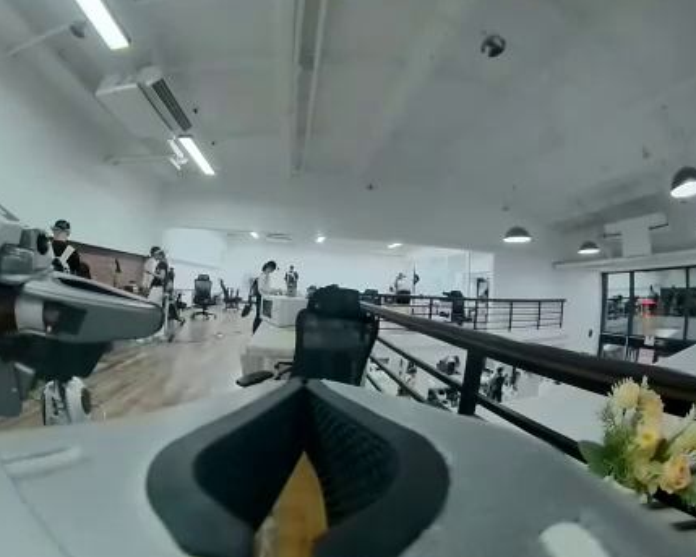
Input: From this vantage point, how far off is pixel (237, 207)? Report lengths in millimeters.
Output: Its depth is about 3996 millimeters.
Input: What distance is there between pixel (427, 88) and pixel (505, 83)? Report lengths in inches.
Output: Roughly 36.0 inches.
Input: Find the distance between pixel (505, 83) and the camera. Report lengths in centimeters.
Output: It's roughly 209.3 centimeters from the lens.
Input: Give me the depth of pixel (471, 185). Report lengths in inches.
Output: It's 169.0 inches away.
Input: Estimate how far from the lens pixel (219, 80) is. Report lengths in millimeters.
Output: Roughly 1967 millimeters from the viewpoint.
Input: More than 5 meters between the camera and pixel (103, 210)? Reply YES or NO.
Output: NO
